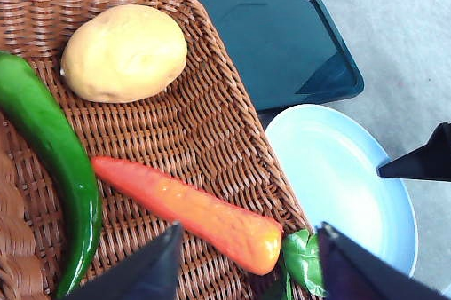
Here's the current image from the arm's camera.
Operator: Approach-axis distance from fingertips to the brown wicker basket at (227, 131), please. I need it in centimetres. Roughly is fine.
Robot: 20
Operator: I need to center on the brown wicker basket at (227, 131). Shift left or right?
Robot: left
